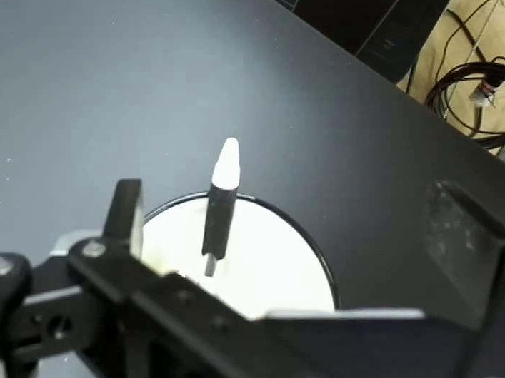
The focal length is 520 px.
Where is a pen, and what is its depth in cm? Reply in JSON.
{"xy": [225, 176], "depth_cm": 20.5}
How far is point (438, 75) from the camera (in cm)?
125.2
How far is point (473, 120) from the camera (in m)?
1.20
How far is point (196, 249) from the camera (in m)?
0.22
